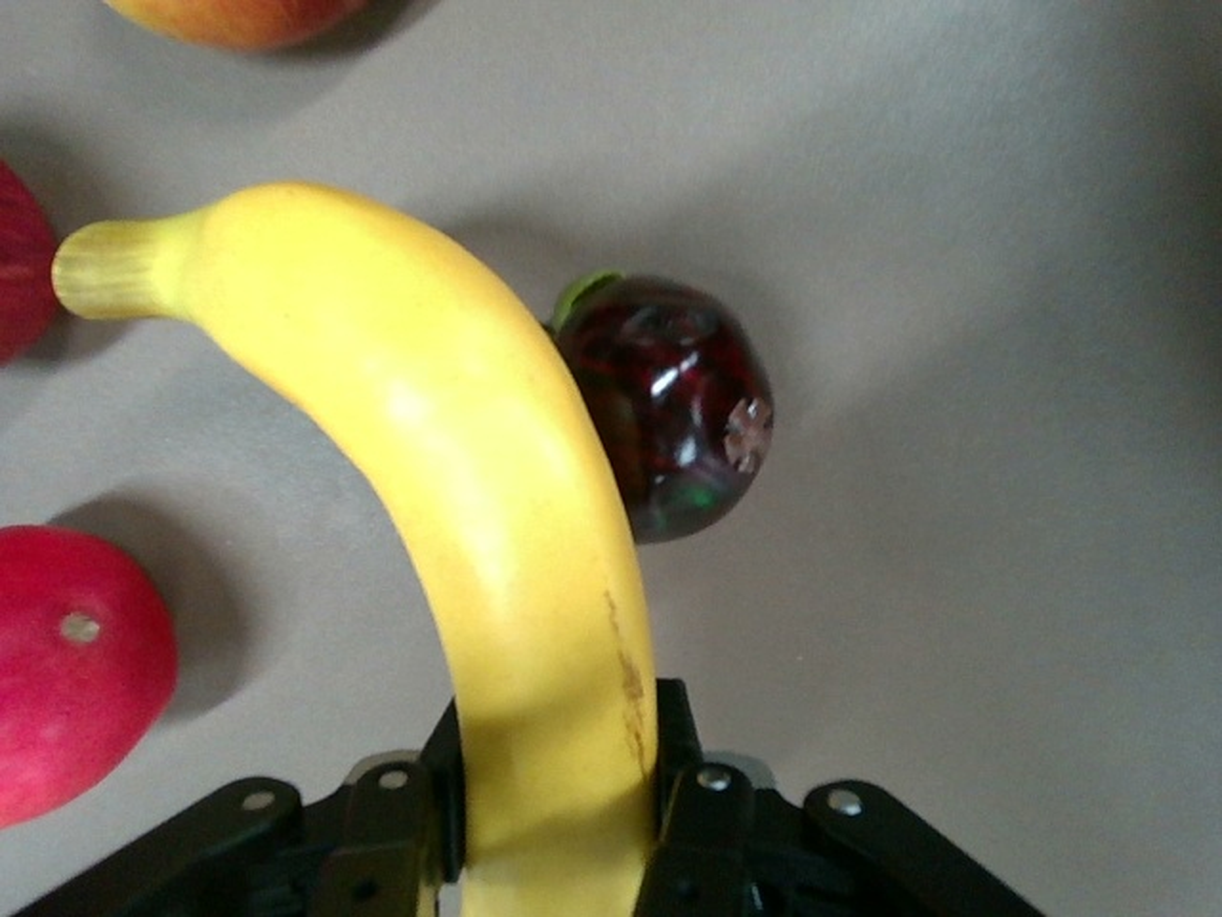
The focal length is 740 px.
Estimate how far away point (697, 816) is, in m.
0.106
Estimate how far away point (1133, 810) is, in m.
0.228
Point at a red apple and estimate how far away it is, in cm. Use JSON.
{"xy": [86, 631], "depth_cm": 18.6}
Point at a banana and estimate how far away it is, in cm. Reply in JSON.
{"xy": [363, 314], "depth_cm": 11.4}
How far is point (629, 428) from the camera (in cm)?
15.9
